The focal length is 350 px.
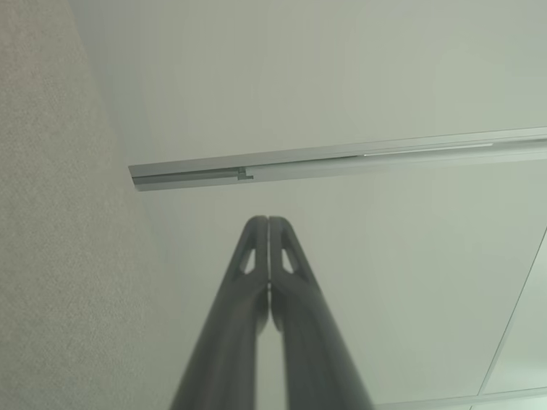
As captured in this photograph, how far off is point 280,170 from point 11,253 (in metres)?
0.633

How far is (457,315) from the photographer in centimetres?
107.1

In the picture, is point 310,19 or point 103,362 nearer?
point 103,362

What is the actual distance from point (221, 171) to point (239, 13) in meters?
0.326

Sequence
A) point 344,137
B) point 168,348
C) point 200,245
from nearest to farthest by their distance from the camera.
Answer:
point 168,348
point 344,137
point 200,245

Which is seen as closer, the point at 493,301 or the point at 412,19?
the point at 412,19

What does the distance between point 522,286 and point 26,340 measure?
1.192 metres

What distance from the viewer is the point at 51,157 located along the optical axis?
0.263m

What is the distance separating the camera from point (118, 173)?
1.302 ft

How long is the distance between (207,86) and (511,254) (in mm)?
899

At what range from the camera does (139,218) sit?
0.448 m

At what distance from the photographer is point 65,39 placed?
31.4 cm

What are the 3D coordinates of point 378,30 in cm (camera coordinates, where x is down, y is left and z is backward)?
(-33.0, -19.7, -65.8)

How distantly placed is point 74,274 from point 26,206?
7.1 cm

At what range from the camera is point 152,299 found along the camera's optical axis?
17.70 inches

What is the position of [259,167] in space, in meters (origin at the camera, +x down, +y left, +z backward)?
(-0.087, 0.031, -0.803)

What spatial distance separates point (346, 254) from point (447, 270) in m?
0.292

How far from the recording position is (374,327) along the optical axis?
108.5 centimetres

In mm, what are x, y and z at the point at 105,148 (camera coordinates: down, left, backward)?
(-60, 175, -370)

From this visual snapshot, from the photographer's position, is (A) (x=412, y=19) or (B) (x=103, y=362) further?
(A) (x=412, y=19)

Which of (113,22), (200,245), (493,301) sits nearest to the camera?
(113,22)

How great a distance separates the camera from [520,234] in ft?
3.010

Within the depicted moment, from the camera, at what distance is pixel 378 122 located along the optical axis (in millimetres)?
752
